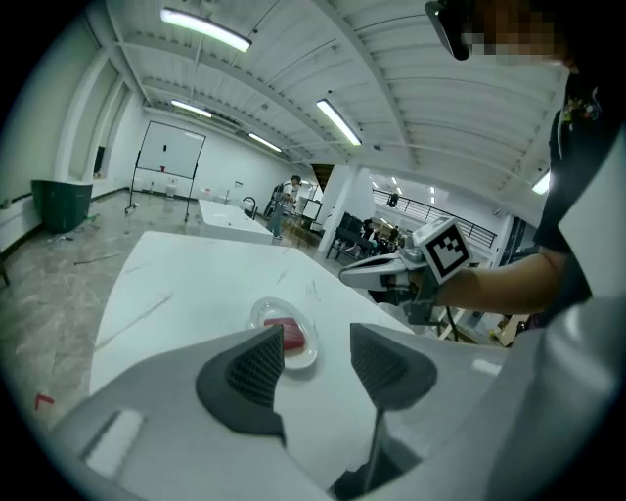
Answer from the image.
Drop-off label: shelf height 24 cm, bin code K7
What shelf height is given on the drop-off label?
24 cm
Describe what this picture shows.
A gripper's open jaws face a white table holding a plate with a red block-like item, while a person nearby holds another device with a black-and-white marker in a large bright room.
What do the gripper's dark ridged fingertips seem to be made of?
Rubber or soft plastic
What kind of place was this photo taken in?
A large indoor workspace
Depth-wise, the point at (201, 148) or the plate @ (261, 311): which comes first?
I'd say the plate @ (261, 311).
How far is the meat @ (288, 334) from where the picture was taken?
Roughly 26.1 centimeters.
